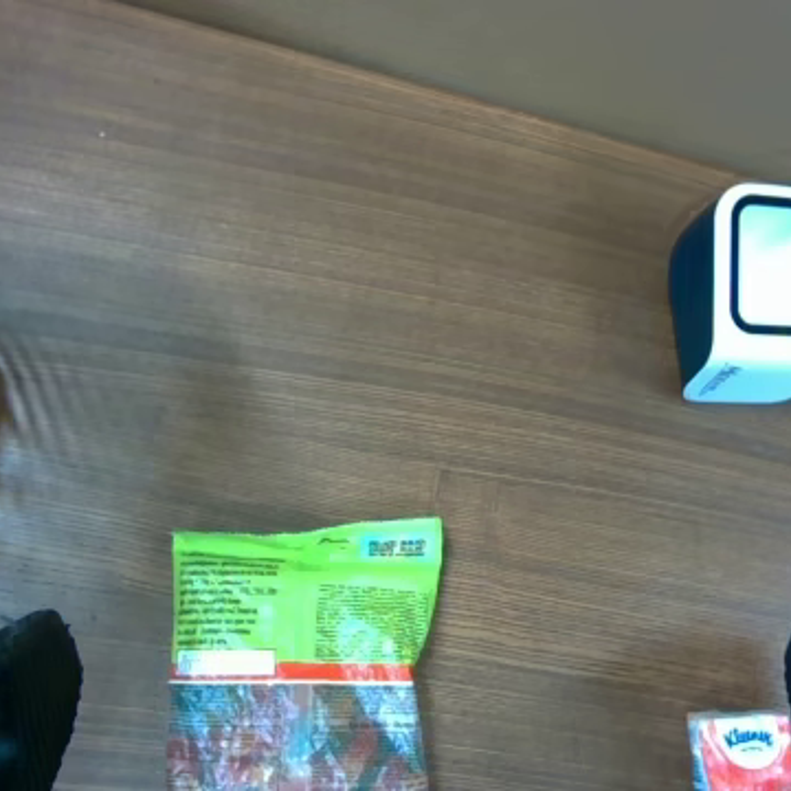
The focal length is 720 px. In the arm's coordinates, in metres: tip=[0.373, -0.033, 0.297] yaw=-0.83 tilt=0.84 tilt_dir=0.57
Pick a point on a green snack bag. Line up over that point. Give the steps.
Green snack bag: at (306, 605)
Spot straight below the gripper: (324, 666)
Offset right in the picture: about -0.010 m
Offset up in the picture: about 0.029 m
Picture right, in the arm's axes = (cos(yaw), sin(yaw)) = (cos(-0.83), sin(-0.83)) = (0.675, -0.738)
Picture up, in the arm's axes = (-sin(yaw), cos(yaw)) = (0.738, 0.675)
Move = offset right * picture right + offset up * picture up = -0.010 * (0.675, -0.738) + 0.029 * (0.738, 0.675) = (0.015, 0.027) m
Goal = tip + move = (0.373, -0.033) + (0.015, 0.027) = (0.388, -0.006) m
Length of the move = sqrt(0.015^2 + 0.027^2) = 0.031 m
Lined up before the move (within 0.02 m)? 0.031 >= 0.02, so no
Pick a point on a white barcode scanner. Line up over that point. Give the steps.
White barcode scanner: at (754, 260)
Spot straight below the gripper: (324, 666)
Offset right in the picture: about 0.240 m
Offset up in the picture: about 0.231 m
Picture right, in the arm's axes = (cos(yaw), sin(yaw)) = (cos(-0.83), sin(-0.83)) = (0.675, -0.738)
Picture up, in the arm's axes = (-sin(yaw), cos(yaw)) = (0.738, 0.675)
Move = offset right * picture right + offset up * picture up = 0.240 * (0.675, -0.738) + 0.231 * (0.738, 0.675) = (0.332, -0.021) m
Goal = tip + move = (0.373, -0.033) + (0.332, -0.021) = (0.705, -0.054) m
Length of the move = sqrt(0.332^2 + (-0.021)^2) = 0.333 m
Lined up before the move (within 0.02 m)? 0.333 >= 0.02, so no
